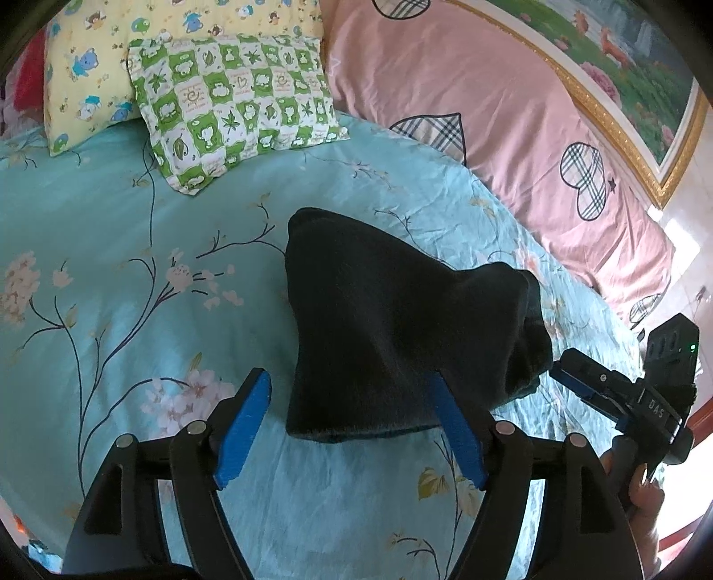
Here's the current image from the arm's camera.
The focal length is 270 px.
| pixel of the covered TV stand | Covered TV stand not visible |
| black pants (x, y) | (x=392, y=339) |
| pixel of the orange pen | Orange pen not visible |
| farther from lens, the surface at (x=276, y=326) or the green checked pillow | green checked pillow |
